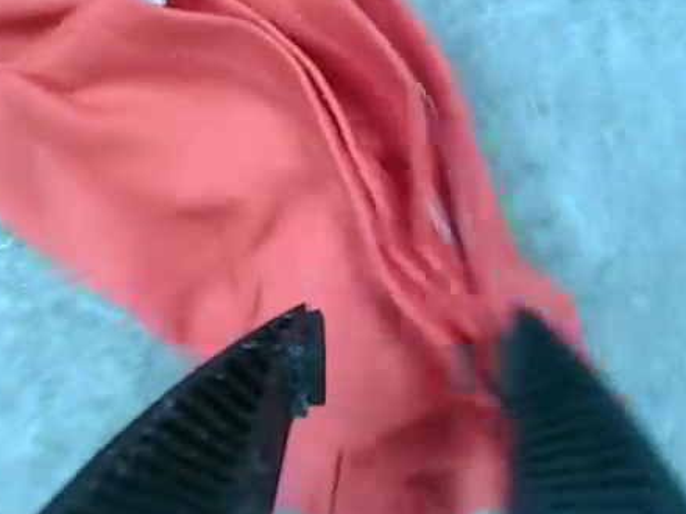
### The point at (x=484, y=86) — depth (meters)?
around 0.173 m

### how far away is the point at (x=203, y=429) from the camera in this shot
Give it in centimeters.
around 10.2 cm

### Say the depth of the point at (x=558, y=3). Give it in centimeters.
around 16.7 cm

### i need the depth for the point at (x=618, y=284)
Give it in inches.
around 8.0 in

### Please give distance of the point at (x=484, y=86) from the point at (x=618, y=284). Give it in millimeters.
around 73 mm

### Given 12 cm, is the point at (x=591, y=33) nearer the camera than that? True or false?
false

